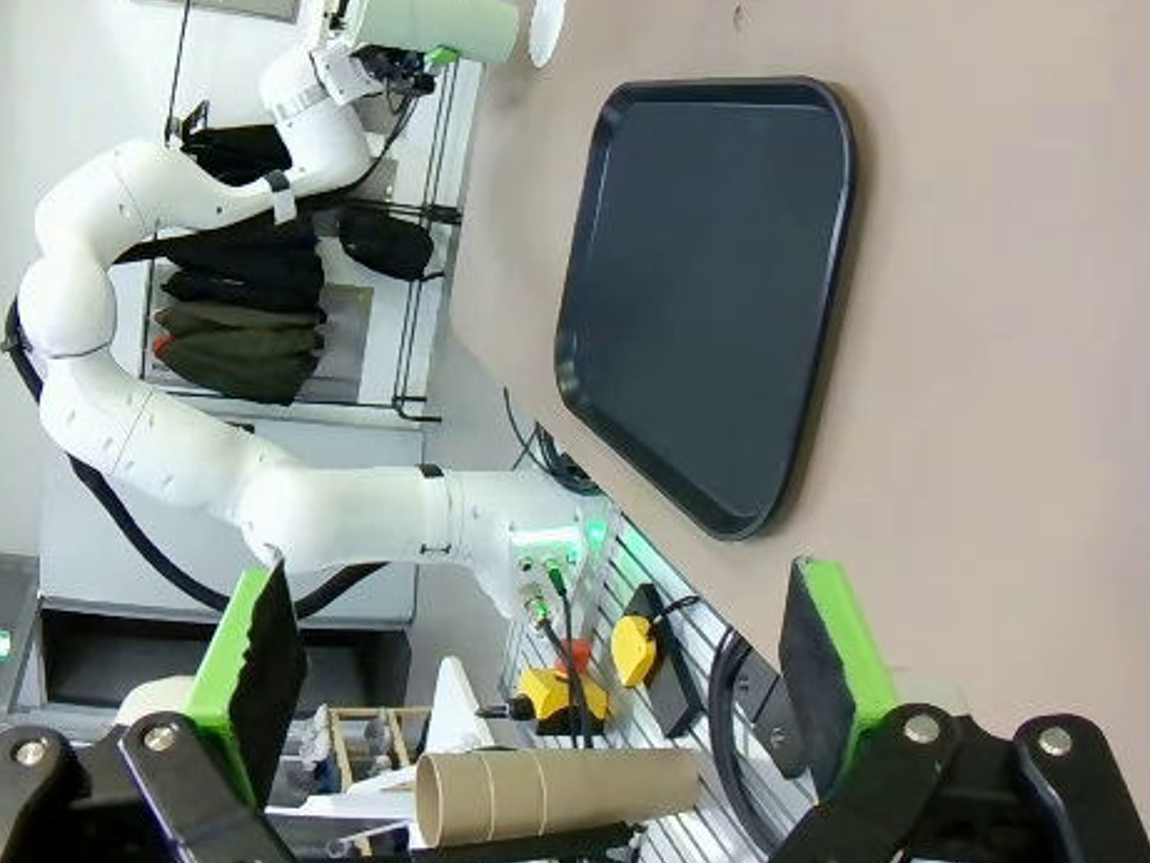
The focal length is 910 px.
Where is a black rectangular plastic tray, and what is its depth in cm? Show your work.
Position in the image: (717, 200)
Opposite edges: (663, 491), (740, 80)
Size in the image = sqrt((740 - 663)^2 + (491 - 80)^2) = 418 px
Physical size ≈ 26.5 cm
Depth = focal length * physical size / size in the image = 910 * 26.5 / 418 = 57.7 cm
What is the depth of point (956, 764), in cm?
11.0
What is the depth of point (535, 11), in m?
0.947
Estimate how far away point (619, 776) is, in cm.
73.7
